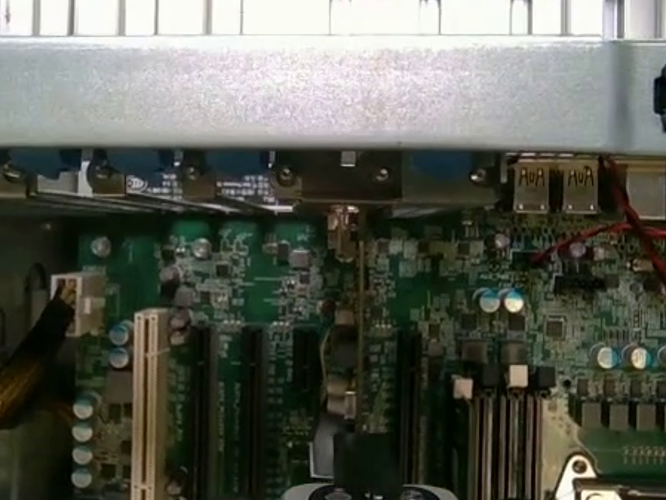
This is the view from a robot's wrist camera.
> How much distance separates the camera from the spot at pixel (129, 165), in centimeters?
Looks like 11.6 centimeters.
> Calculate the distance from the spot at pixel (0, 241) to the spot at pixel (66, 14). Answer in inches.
approx 4.7 inches
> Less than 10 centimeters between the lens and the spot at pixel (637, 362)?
no
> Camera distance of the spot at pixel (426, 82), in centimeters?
8.2 centimeters.
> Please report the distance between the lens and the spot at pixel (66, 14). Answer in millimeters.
Approximately 254 millimeters.
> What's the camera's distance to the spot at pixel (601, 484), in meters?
Roughly 0.231 meters.
